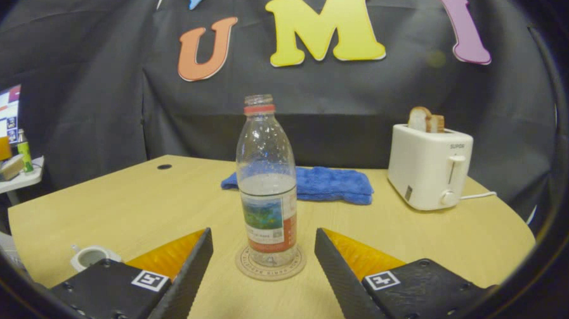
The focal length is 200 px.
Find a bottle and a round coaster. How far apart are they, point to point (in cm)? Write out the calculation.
Bottle: at (264, 156), depth ≈ 20.5 cm
Round coaster: at (267, 273), depth ≈ 21.3 cm
Difference across the image ≈ 17.5 cm
Depth difference = 21.3 − 20.5 = 0.8 cm
Distance = √(difference across the image² + depth difference²) = √(17.5² + 0.8²) = 17.5 cm
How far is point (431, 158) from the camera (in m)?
0.279
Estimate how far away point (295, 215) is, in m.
0.226
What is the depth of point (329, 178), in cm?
50.2
